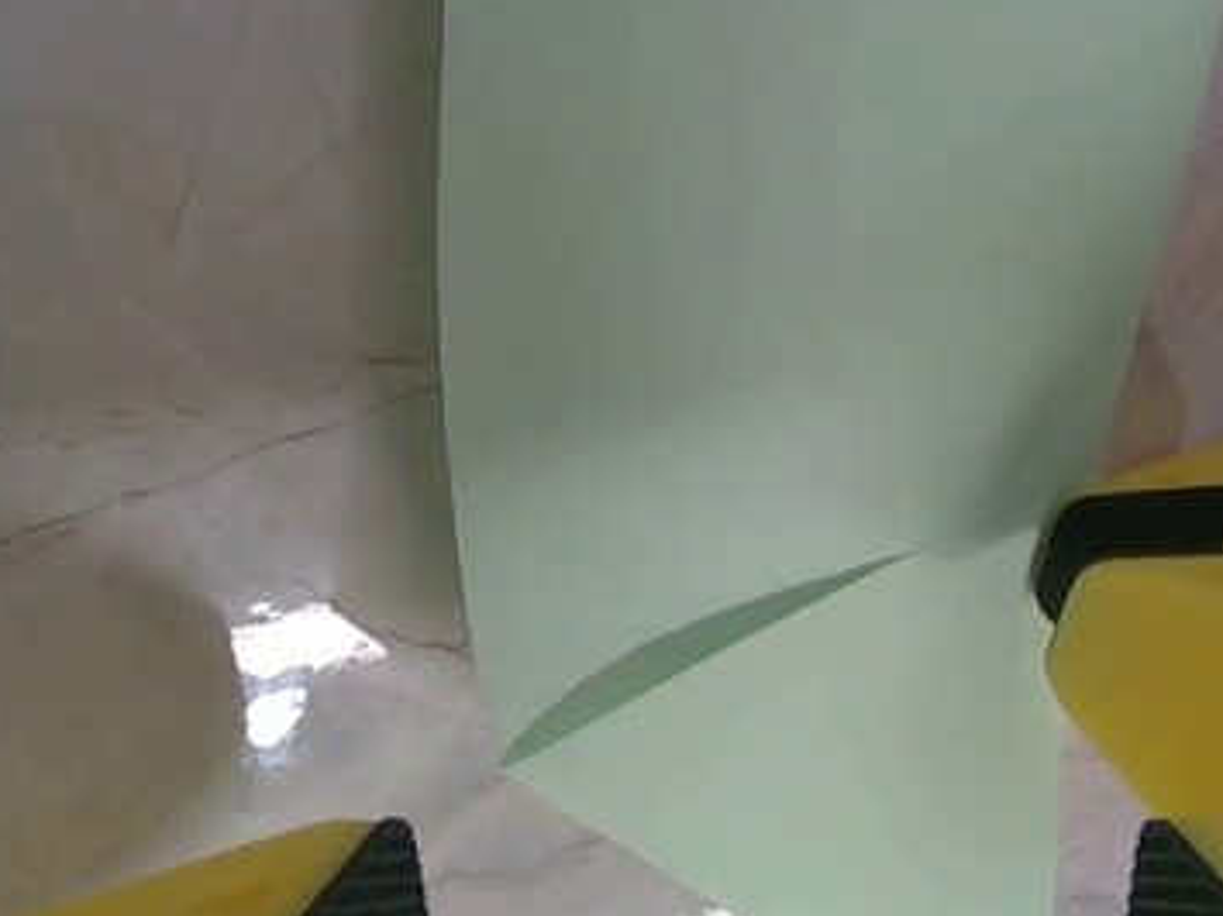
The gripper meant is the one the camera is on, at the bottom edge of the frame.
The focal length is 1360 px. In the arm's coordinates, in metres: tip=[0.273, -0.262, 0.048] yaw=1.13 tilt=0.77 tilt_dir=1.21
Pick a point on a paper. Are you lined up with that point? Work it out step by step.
Paper: at (818, 132)
Going straight down, the gripper lands at: (509, 690)
Gap right in the picture ≈ 0.035 m
Gap up in the picture ≈ 0.042 m
Picture right, in the arm's axes = (cos(yaw), sin(yaw)) = (cos(1.13), sin(1.13)) = (0.427, 0.904)
Picture up, in the arm's axes = (-sin(yaw), cos(yaw)) = (-0.904, 0.427)
Move = gap right · picture right + gap up · picture up = 0.035 · (0.427, 0.904) + 0.042 · (-0.904, 0.427) = (-0.023, 0.050) m
Goal = tip + move = (0.273, -0.262) + (-0.023, 0.050) = (0.250, -0.212) m
Length of the move = √((-0.023)² + 0.050²) = 0.055 m
Lined up (within 0.02 m)? 0.055 ≥ 0.02, so no
